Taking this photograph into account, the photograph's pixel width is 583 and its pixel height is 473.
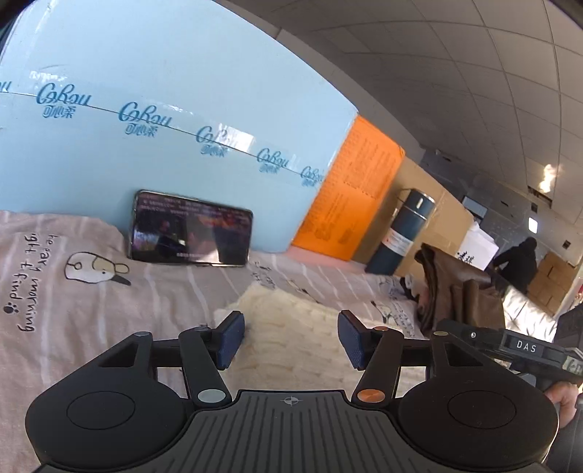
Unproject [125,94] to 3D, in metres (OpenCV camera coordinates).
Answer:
(-0.151, -0.141, 0.180)

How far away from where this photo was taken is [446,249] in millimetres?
756

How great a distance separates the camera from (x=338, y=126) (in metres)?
0.38

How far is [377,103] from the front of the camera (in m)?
4.46

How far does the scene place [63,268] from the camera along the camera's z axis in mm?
158

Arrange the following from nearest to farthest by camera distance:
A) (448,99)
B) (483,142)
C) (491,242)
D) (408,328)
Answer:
(408,328), (491,242), (448,99), (483,142)

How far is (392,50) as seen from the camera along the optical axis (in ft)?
8.01

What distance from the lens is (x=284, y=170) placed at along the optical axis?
0.36 m

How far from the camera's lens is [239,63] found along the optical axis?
233 millimetres

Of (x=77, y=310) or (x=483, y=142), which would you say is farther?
(x=483, y=142)

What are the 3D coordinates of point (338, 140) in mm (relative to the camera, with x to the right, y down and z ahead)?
(71, -174, 399)

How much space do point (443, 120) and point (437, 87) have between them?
1048 mm

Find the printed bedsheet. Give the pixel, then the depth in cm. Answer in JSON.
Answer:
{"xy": [73, 291], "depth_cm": 15.3}

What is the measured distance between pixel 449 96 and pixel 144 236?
3.89 m

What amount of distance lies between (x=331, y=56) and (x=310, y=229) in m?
4.24

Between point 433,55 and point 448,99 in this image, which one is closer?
point 433,55

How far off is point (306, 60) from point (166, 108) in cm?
434.0

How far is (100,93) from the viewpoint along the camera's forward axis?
0.534ft

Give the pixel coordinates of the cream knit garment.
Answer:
[291,327]
